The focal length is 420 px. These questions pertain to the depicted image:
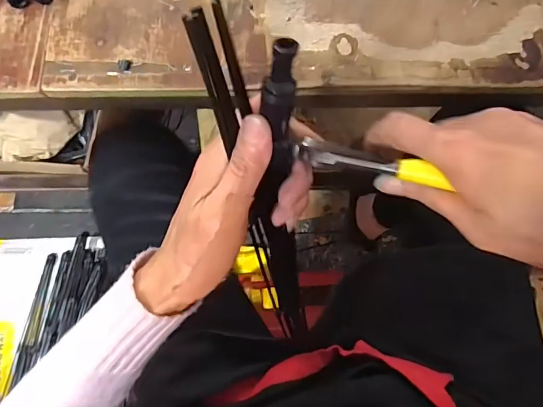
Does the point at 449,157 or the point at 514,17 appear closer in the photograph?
the point at 449,157

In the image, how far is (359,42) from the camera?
375 millimetres

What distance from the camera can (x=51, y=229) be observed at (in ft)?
3.65

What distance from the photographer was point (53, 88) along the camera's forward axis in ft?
1.23

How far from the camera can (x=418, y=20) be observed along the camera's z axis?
0.38 m

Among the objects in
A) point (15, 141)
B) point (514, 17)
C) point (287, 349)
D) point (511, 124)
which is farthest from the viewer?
point (15, 141)

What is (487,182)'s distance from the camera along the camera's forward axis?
18.2 centimetres

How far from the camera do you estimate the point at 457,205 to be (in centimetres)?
20.1

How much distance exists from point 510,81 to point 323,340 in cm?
32.0

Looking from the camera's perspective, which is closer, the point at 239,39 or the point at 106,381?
the point at 106,381

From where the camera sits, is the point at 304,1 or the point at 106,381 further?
the point at 304,1

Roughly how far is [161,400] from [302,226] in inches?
25.91

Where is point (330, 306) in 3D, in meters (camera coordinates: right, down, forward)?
(0.065, 0.107, 0.462)

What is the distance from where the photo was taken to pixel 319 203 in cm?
107.1

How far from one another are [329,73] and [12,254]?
102.0 cm

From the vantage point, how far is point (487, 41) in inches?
14.52

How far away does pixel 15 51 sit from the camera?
0.38 metres

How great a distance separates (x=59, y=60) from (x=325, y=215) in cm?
78.6

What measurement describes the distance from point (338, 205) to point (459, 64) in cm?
70.7

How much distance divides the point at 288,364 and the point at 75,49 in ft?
1.21

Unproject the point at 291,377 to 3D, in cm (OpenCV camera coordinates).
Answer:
(2.1, 16.8, 43.7)

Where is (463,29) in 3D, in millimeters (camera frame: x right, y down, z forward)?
(184, -166, 373)

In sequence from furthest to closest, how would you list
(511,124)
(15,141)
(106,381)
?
1. (15,141)
2. (106,381)
3. (511,124)
